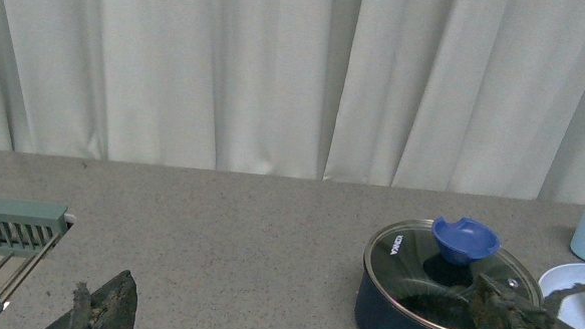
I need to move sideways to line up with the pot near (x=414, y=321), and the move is 12.4 cm right.
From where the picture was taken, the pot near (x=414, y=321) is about 35.3 cm away.
